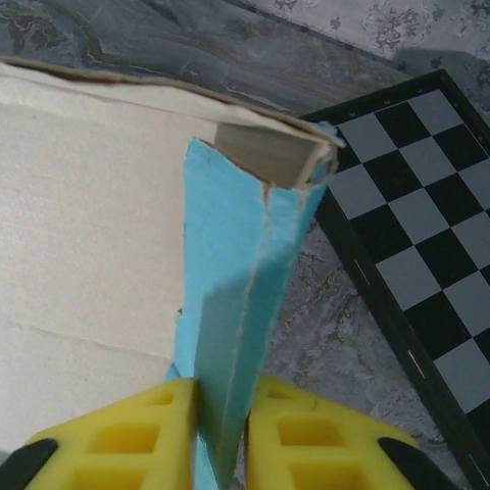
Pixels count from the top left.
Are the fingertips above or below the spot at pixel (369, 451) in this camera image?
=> above
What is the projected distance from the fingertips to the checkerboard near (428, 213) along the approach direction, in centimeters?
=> 23.6 cm
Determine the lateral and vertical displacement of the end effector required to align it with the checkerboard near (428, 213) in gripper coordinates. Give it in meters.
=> right 0.177 m, then down 0.044 m
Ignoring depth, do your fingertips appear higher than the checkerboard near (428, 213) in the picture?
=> no
